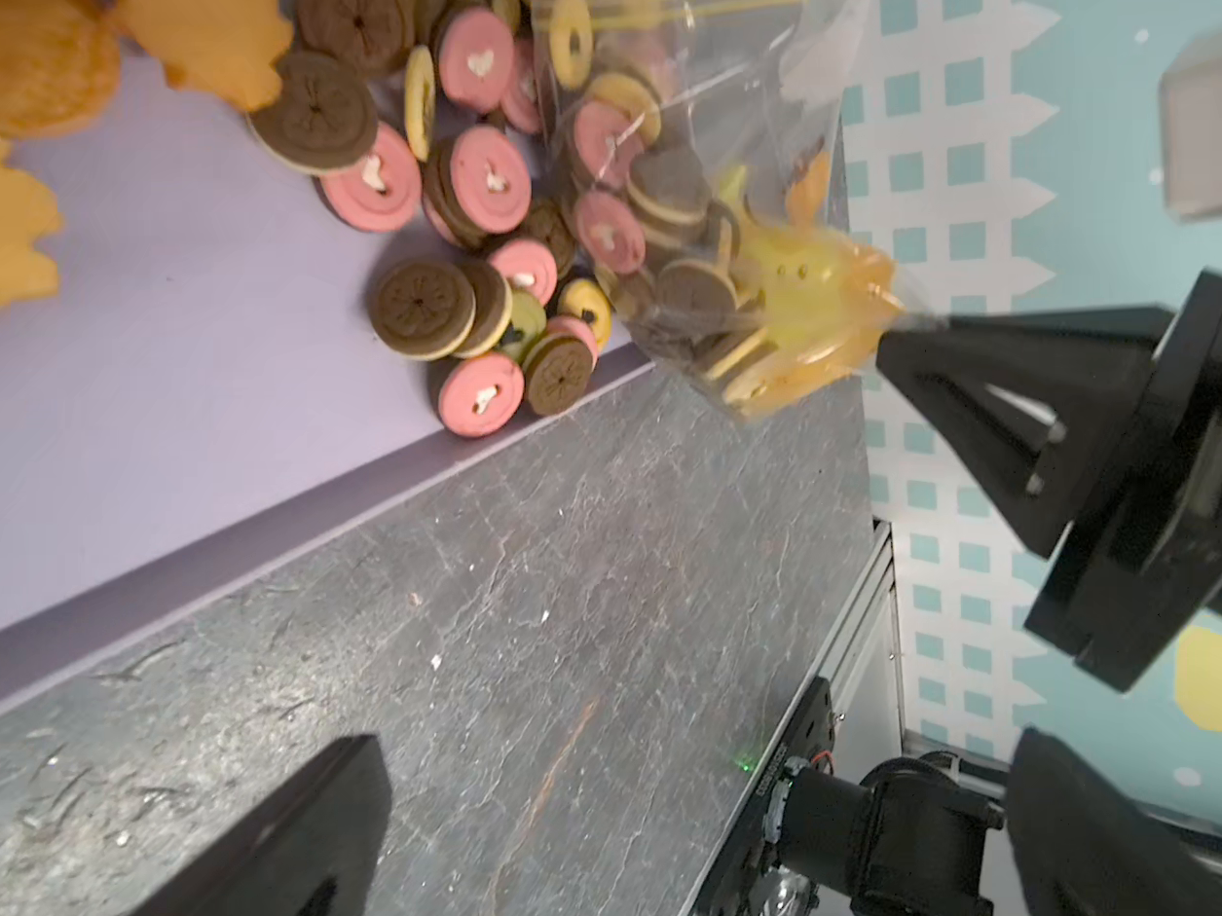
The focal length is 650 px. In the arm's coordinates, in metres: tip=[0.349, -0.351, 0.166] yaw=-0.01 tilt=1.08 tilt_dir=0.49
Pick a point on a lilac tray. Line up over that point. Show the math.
Lilac tray: pixel (2, 501)
Where the gripper would land: (214, 602)
Offset right in the picture ≈ -0.039 m
Offset up in the picture ≈ 0.031 m
Picture right, in the arm's axes = (cos(yaw), sin(yaw)) = (cos(-0.01), sin(-0.01)) = (1.000, -0.010)
Picture up, in the arm's axes = (-sin(yaw), cos(yaw)) = (0.010, 1.000)
Move = offset right × picture right + offset up × picture up = -0.039 × (1.000, -0.010) + 0.031 × (0.010, 1.000) = (-0.039, 0.031) m
New position = tip + move = (0.349, -0.351) + (-0.039, 0.031) = (0.310, -0.320) m
Length of the move = √((-0.039)² + 0.031²) = 0.050 m
Lined up before the move (within 0.02 m)? 0.050 ≥ 0.02, so no
